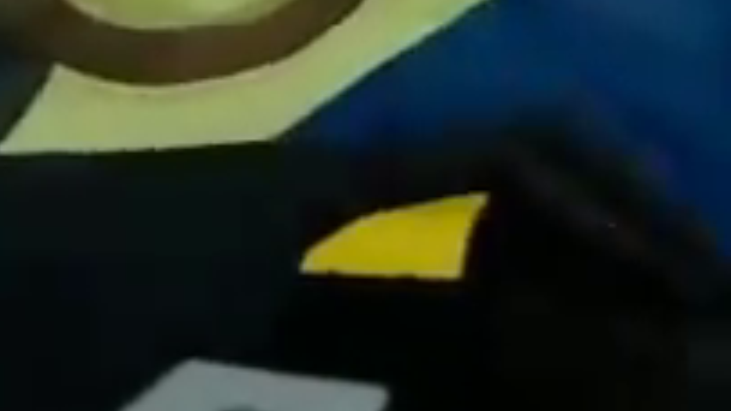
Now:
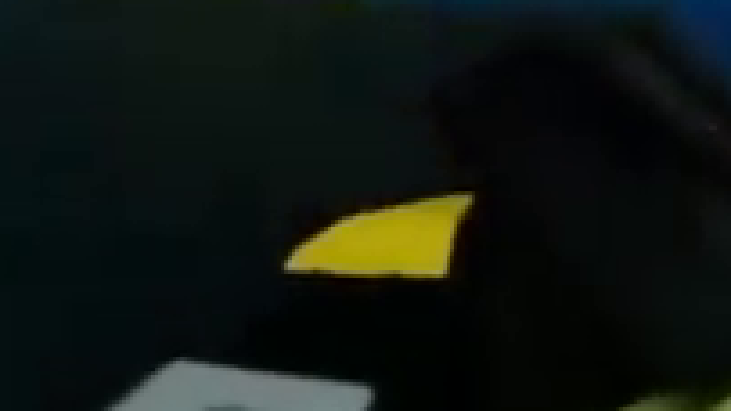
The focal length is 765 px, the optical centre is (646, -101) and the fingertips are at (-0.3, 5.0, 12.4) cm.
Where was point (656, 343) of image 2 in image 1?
out of view
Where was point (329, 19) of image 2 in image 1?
[252, 174]
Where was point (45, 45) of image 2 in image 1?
out of view
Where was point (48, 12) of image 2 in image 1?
out of view
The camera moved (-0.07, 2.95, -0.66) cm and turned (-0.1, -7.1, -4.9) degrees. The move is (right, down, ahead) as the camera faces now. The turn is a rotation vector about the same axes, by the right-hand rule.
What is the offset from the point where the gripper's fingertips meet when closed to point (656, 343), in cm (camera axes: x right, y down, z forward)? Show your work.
Match in image 1: out of view, so can't triangulate
Estimated depth ~ 13.0 cm
Right of the camera ~ 0.2 cm
Down from the camera ~ 8.6 cm
Offset = (right, down, depth) - fingertips = (0.2, 8.6, 13.0) - (-0.3, 5.0, 12.4) = (0.5, 3.6, 0.6) cm
Between the fingers? no
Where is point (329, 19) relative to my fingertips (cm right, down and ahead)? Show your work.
Match in image 1: (252, 174)
Lens distortion: too large to triangulate
Estimated depth ~ 17.3 cm
Right of the camera ~ -7.7 cm
Down from the camera ~ 2.9 cm
Offset = (right, down, depth) - fingertips = (-7.7, 2.9, 17.3) - (-0.3, 5.0, 12.4) = (-7.4, -2.1, 4.9) cm
Between the fingers? no
